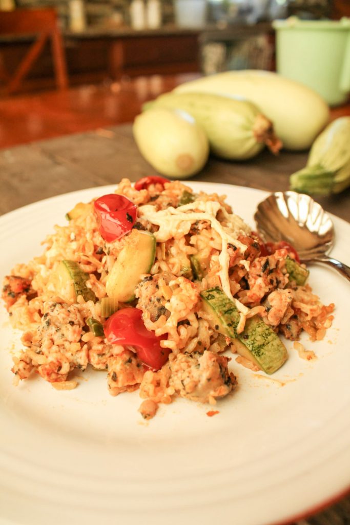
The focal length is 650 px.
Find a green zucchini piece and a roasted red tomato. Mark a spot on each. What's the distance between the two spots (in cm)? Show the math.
Green zucchini piece: at (252, 334), depth ≈ 32.1 cm
Roasted red tomato: at (136, 337), depth ≈ 31.1 cm
Difference across the image ≈ 5.6 cm
Depth difference = 32.1 - 31.1 = 1.0 cm
Distance = sqrt(difference across the image^2 + depth difference^2) = sqrt(5.6^2 + 1.0^2) = 5.7 cm
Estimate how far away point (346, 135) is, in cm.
48.2
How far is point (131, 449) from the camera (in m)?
0.271
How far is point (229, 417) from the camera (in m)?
0.287
